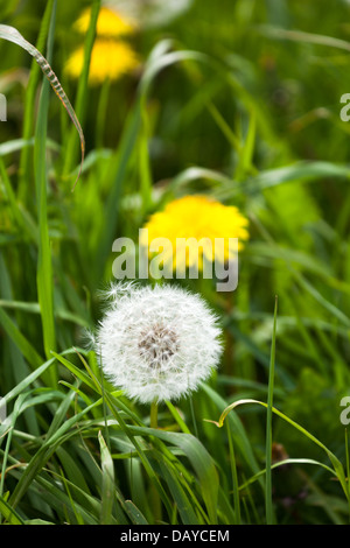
Operator: Does the dandelion seed seen at (156, 342) measure wider than 2 centimetres across? Yes or no?
Robot: Yes.
Operator: The yellow dandelion flower seen at (196, 231) length? Give it in centimetres. Leave out the unit.
Robot: 4.5
Operator: Which is nearer in depth, the yellow dandelion flower seen at (196, 231) or the dandelion seed seen at (156, 342)?
Robot: dandelion seed
